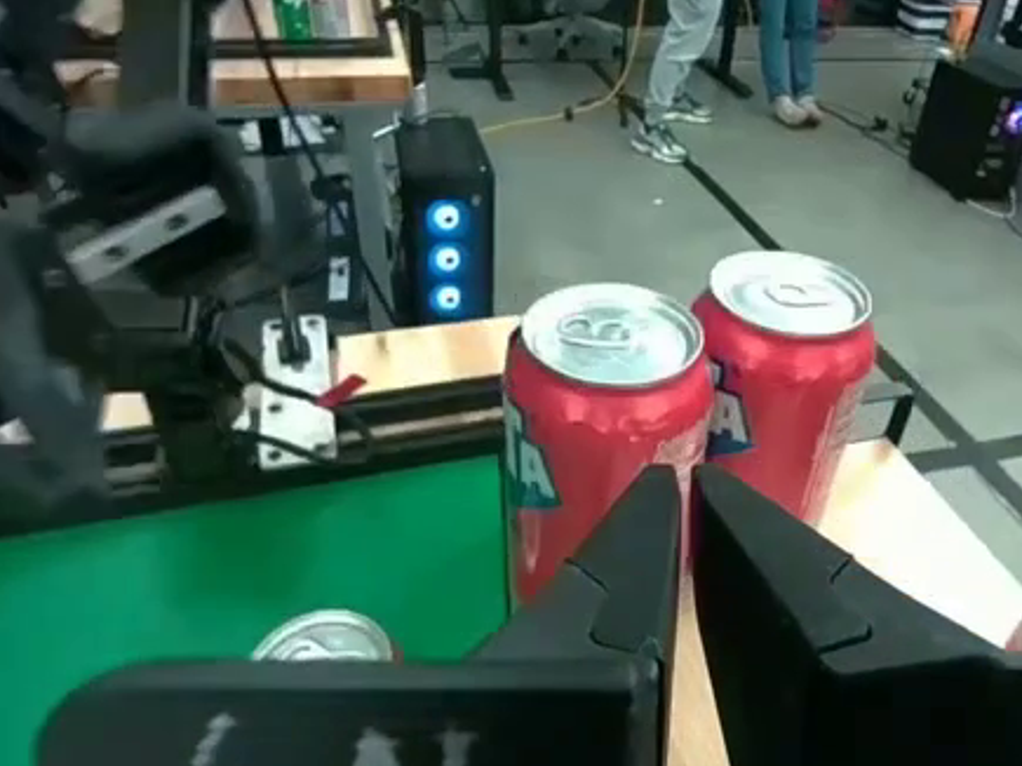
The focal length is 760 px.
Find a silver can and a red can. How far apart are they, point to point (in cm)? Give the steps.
Silver can: at (330, 635), depth: about 30.2 cm
Red can: at (607, 365), depth: about 21.5 cm
Gap in the image plane: about 15.5 cm
Depth gap = 30.2 - 21.5 = 8.7 cm
Distance = sqrt(gap in the image plane^2 + depth gap^2) = sqrt(15.5^2 + 8.7^2) = 17.8 cm
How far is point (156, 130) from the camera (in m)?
0.219
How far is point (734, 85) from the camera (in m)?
4.265
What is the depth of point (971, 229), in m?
2.952
